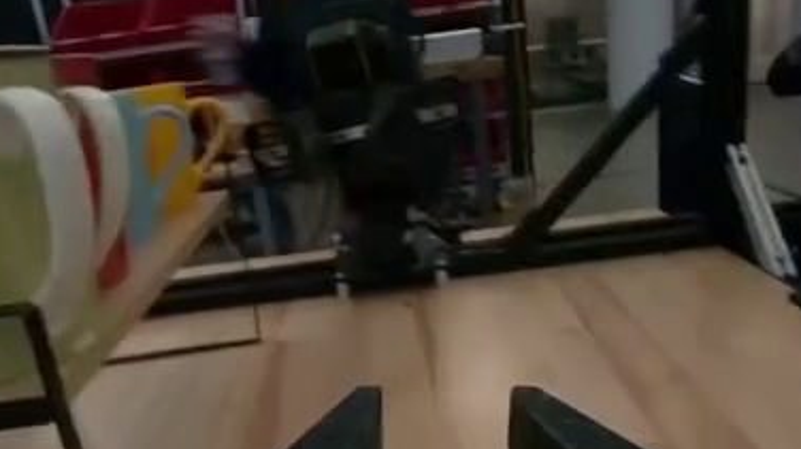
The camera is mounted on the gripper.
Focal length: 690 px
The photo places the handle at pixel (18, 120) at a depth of 23.2 cm.
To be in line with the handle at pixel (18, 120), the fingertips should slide 13.8 cm left.
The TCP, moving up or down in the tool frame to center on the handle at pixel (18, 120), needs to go 3.5 cm up.
